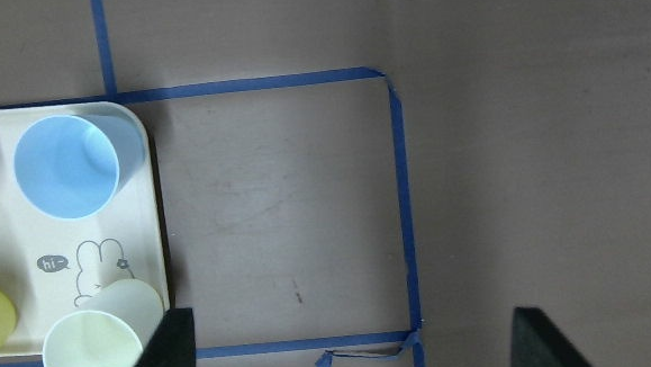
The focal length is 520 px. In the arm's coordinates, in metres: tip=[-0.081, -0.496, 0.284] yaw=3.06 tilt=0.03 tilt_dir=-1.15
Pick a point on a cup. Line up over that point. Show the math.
Cup: at (98, 341)
Going straight down, the gripper lands at: (339, 166)
Offset right in the picture ≈ -0.211 m
Offset up in the picture ≈ -0.147 m
Picture right, in the arm's axes = (cos(yaw), sin(yaw)) = (cos(3.06), sin(3.06)) = (-0.997, 0.082)
Picture up, in the arm's axes = (-sin(yaw), cos(yaw)) = (-0.082, -0.997)
Move = offset right * picture right + offset up * picture up = -0.211 * (-0.997, 0.082) + (-0.147) * (-0.082, -0.997) = (0.222, 0.129) m
Target = tip + move = (-0.081, -0.496) + (0.222, 0.129) = (0.141, -0.367) m
Distance to move = sqrt(0.222^2 + 0.129^2) = 0.257 m
Lined up before moving (within 0.02 m)? 0.257 >= 0.02, so no
